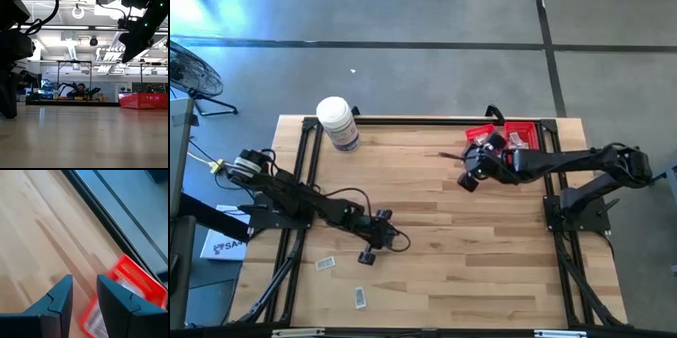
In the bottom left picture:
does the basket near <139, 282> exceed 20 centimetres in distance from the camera Yes
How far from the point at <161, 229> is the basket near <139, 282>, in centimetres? Approximately 192.3 centimetres
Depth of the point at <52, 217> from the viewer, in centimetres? Approximately 31.6 centimetres
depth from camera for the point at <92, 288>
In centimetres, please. Approximately 29.2 centimetres
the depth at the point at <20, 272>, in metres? Approximately 0.246 metres
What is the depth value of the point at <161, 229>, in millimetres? Approximately 1977 millimetres
